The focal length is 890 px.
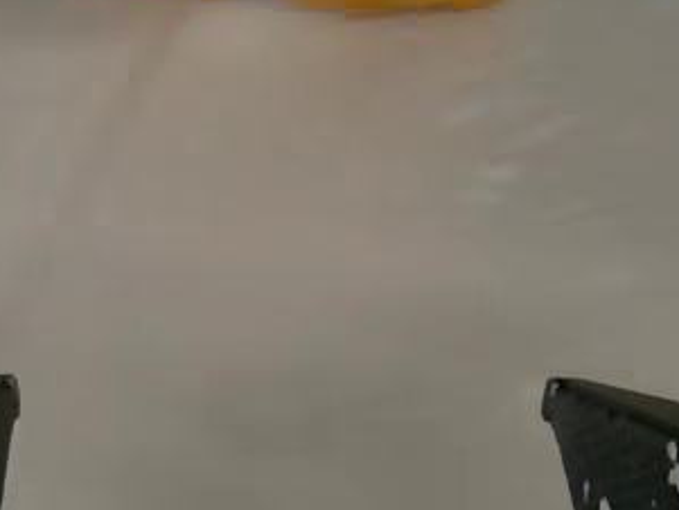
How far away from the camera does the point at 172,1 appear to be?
0.936 feet

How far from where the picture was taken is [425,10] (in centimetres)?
24.3

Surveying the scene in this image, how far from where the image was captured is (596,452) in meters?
0.095

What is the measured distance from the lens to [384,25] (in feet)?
0.825

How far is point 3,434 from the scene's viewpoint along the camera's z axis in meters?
0.091
